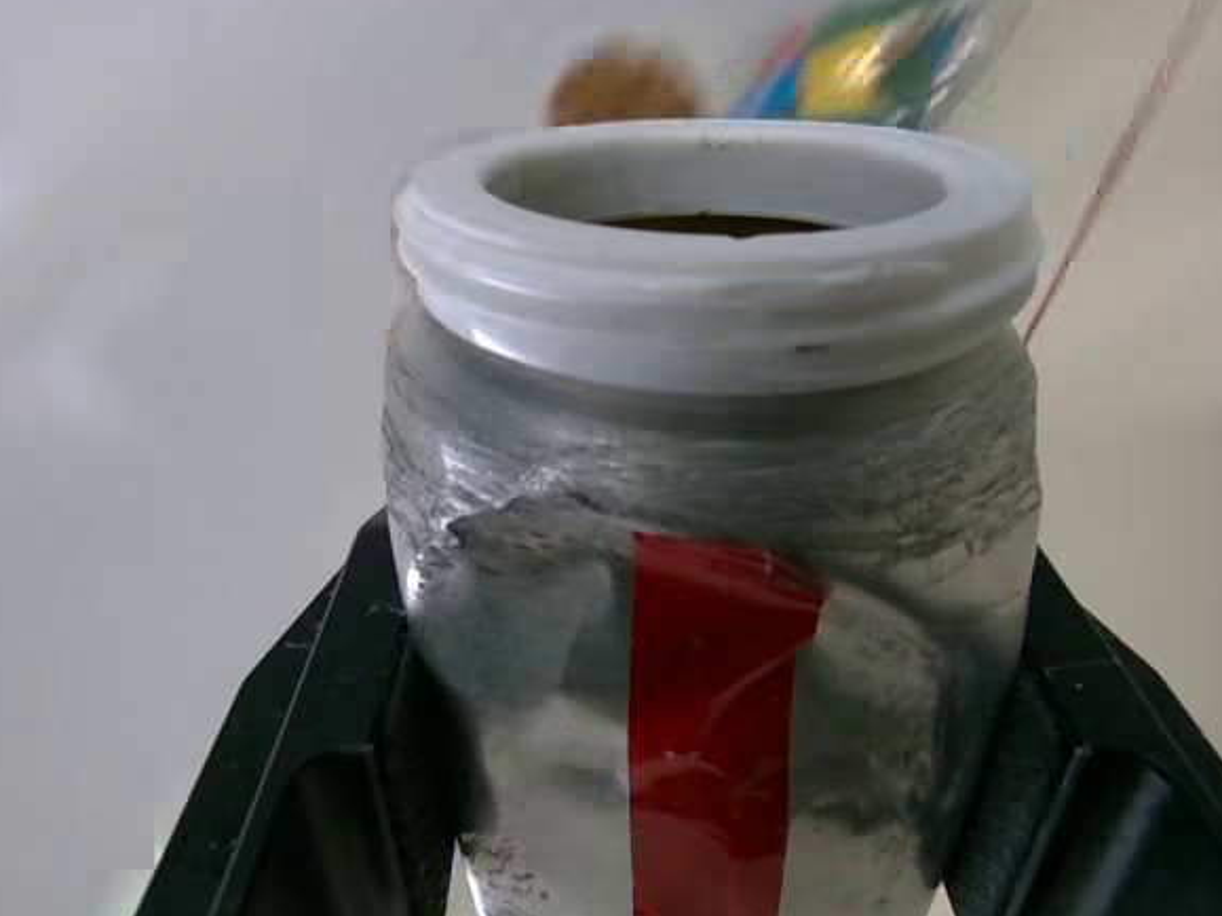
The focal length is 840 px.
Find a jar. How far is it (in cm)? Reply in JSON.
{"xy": [712, 482], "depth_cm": 5.4}
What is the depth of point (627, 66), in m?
0.362
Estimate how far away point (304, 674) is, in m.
0.062
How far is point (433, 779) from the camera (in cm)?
6.9
